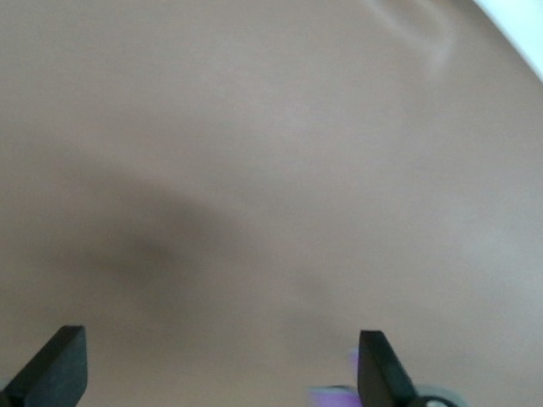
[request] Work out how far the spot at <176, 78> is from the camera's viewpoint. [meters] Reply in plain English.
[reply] The scene depth at the spot at <176, 78> is 0.564 meters.
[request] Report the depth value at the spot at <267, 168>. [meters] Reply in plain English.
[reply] As far as I can tell, the spot at <267, 168> is 0.668 meters from the camera.
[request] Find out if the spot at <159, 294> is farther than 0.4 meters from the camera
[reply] Yep
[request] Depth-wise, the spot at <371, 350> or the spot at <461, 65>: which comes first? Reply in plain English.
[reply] Looking at the spot at <371, 350> and the spot at <461, 65>, what sits nearer the lens is the spot at <371, 350>.
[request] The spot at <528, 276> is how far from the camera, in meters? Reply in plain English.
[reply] The camera sees the spot at <528, 276> at a depth of 1.049 meters.
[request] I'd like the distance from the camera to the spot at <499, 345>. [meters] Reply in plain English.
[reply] In this image, the depth of the spot at <499, 345> is roughly 1.105 meters.
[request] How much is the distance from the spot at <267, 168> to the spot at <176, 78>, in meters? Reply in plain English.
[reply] From the spot at <267, 168> to the spot at <176, 78> it is 0.187 meters.
